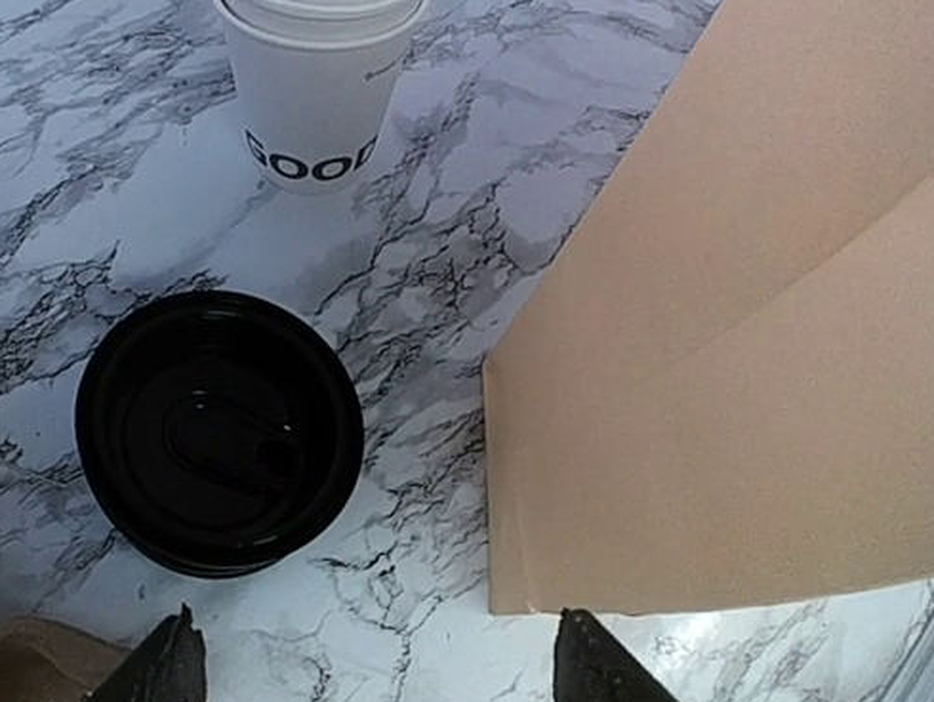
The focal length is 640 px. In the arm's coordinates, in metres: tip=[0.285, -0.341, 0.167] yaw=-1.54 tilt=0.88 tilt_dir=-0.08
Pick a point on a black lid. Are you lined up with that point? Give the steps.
Black lid: pixel (218, 411)
Where the gripper would land if it went straight down: (327, 621)
Error right in the picture: about -0.039 m
Error up in the picture: about 0.069 m
Picture right, in the arm's axes = (cos(yaw), sin(yaw)) = (cos(-1.54), sin(-1.54)) = (0.031, -1.000)
Picture up, in the arm's axes = (-sin(yaw), cos(yaw)) = (1.000, 0.031)
Move = error right * picture right + error up * picture up = -0.039 * (0.031, -1.000) + 0.069 * (1.000, 0.031) = (0.068, 0.041) m
New position = tip + move = (0.285, -0.341) + (0.068, 0.041) = (0.353, -0.300) m
Length of the move = sqrt(0.068^2 + 0.041^2) = 0.079 m
Lined up (within 0.02 m)? 0.079 >= 0.02, so no
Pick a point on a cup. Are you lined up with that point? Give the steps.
Cup: pixel (311, 100)
Where the gripper would land if it went straight down: (327, 621)
Error right in the picture: about -0.013 m
Error up in the picture: about 0.189 m
Picture right, in the arm's axes = (cos(yaw), sin(yaw)) = (cos(-1.54), sin(-1.54)) = (0.031, -1.000)
Picture up, in the arm's axes = (-sin(yaw), cos(yaw)) = (1.000, 0.031)
Move = error right * picture right + error up * picture up = -0.013 * (0.031, -1.000) + 0.189 * (1.000, 0.031) = (0.189, 0.019) m
New position = tip + move = (0.285, -0.341) + (0.189, 0.019) = (0.474, -0.322) m
Length of the move = sqrt(0.189^2 + 0.019^2) = 0.190 m
Lined up (within 0.02 m)? 0.190 >= 0.02, so no
